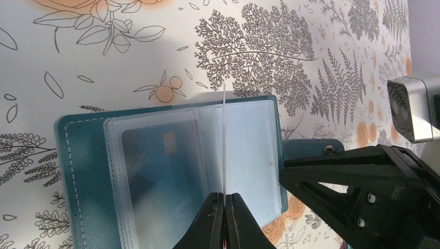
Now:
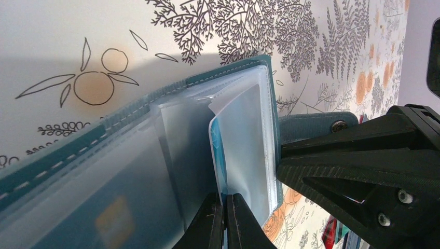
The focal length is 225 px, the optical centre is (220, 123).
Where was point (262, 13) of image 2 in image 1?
[263, 67]
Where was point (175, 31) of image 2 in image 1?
[207, 72]
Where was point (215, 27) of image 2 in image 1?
[231, 72]
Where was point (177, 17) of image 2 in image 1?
[209, 65]
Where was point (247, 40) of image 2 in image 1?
[252, 82]
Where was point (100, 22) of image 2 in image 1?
[172, 63]
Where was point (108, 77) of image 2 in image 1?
[171, 90]
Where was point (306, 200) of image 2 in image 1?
[307, 221]
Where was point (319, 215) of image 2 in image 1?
[322, 245]
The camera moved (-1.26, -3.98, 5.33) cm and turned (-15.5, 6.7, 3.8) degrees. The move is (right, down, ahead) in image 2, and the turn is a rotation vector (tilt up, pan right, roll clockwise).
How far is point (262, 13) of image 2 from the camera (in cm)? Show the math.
In image 1: (263, 67)
Lens distortion: small
Without the rotation = (263, 67) rotated by (15.5, -6.7, -3.8) degrees = (233, -5)
Parallax in x = 233 − 262 = -29 px
Pixels from centre = 233 − 220 = 13 px
Depth = (focal length × move right − pixels from centre × move ahead) ÷ parallax = (225 × (-1.26) − 13 × 5.33) ÷ (-29) = (-283.5 − 69.29) ÷ (-29) = -352.79 ÷ (-29) = 12.2 cm
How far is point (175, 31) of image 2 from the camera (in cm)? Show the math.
In image 1: (207, 72)
Lens distortion: small
Without the rotation = (207, 72) rotated by (15.5, -6.7, -3.8) degrees = (171, 3)
Parallax in y = 3 − 31 = -28 px
Pixels from centre = 3 − 123 = -120 px
Depth = (focal length × move down − pixels from centre × move ahead) ÷ parallax = (225 × (-3.98) − (-120) × 5.33) ÷ (-28) = (-895.5 − (-639.6)) ÷ (-28) = -255.9 ÷ (-28) = 9.1 cm
